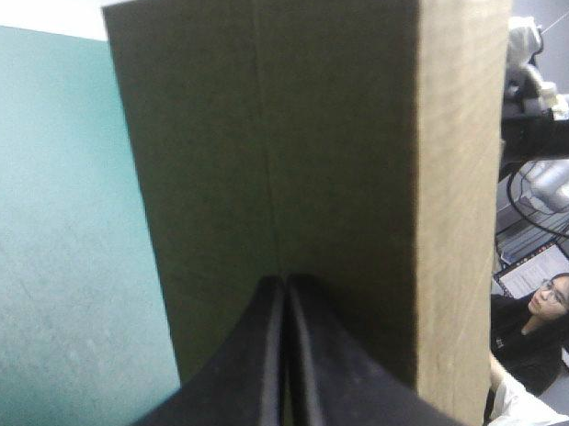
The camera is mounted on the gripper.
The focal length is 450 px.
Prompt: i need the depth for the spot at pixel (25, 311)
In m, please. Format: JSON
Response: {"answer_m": 0.374}

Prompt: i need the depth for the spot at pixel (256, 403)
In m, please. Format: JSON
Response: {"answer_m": 0.066}

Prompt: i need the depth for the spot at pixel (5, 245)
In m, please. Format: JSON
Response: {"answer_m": 0.392}

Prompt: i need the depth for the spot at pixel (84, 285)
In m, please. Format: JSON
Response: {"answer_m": 0.427}

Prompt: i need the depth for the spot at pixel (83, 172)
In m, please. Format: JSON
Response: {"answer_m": 0.503}

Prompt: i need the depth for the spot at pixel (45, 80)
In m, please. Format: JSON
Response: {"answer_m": 0.539}

